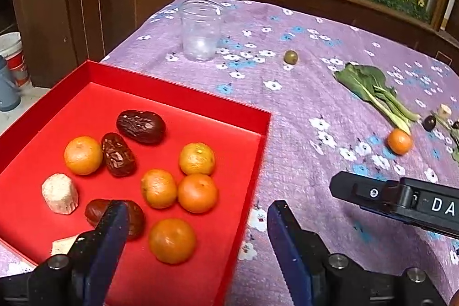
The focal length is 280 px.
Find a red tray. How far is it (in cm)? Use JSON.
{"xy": [173, 299], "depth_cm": 17.6}
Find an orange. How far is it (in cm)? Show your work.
Position in the image: (173, 241)
Edge pixels: (148, 241), (196, 241)
Size in pixels = 196 − 148 = 48 px
Actual size ≈ 3.4 cm
Distance from the camera = focal length × actual size ÷ size in pixels = 280 × 3.4 ÷ 48 = 19.8 cm
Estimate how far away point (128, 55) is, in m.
0.418
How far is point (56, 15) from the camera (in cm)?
129.0
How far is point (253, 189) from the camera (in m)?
0.221
